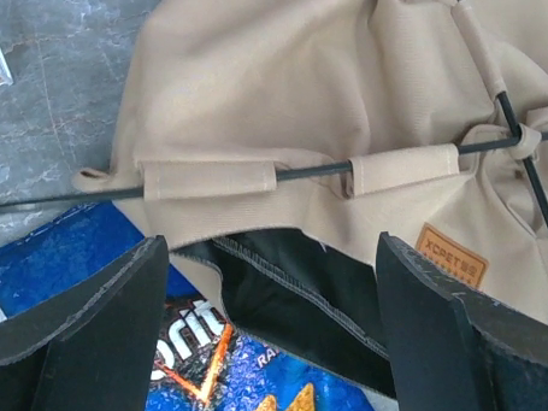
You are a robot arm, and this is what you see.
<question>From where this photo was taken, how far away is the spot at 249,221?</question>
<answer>29.7 cm</answer>
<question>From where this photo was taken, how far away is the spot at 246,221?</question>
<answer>29.6 cm</answer>
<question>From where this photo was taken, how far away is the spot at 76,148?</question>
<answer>36.9 cm</answer>
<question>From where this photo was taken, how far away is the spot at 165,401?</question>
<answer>33.2 cm</answer>
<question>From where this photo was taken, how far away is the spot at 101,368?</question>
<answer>9.4 cm</answer>
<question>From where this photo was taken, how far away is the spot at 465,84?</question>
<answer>36.0 cm</answer>
